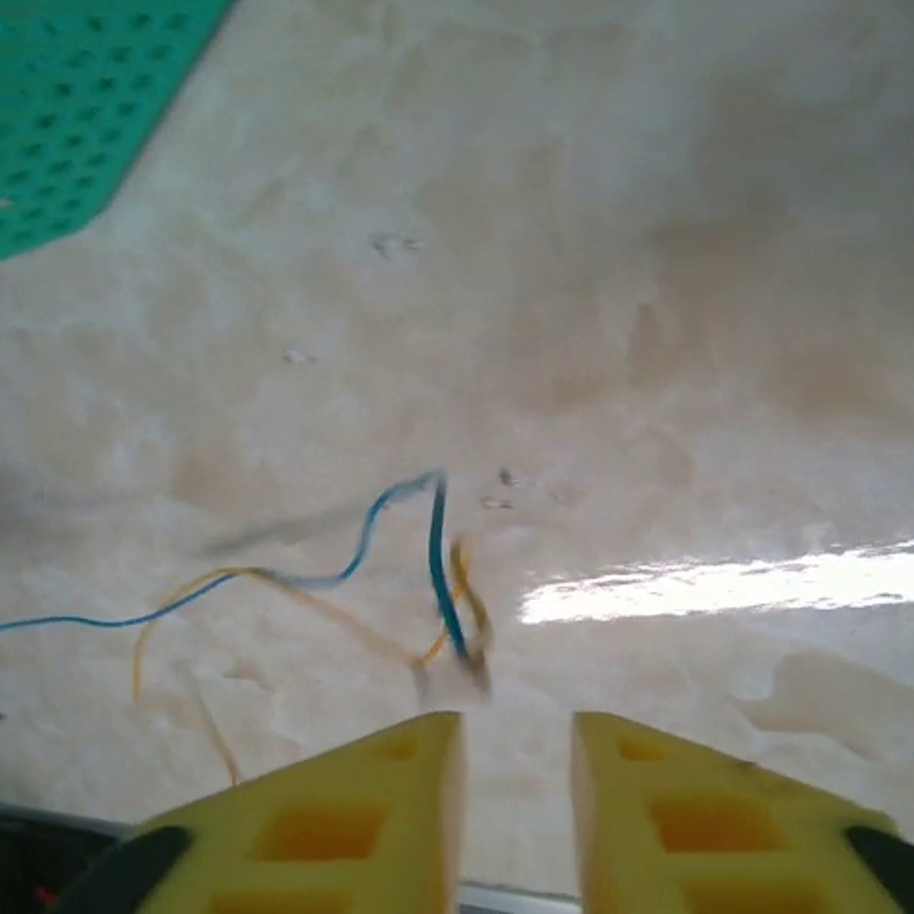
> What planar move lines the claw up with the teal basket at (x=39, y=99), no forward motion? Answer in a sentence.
To aim the arm at the teal basket, jog it 0.114 metres left and 0.074 metres up.
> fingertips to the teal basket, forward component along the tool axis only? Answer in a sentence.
In the pointing direction, the distance still to close between the jaws and the teal basket is 0.130 metres.
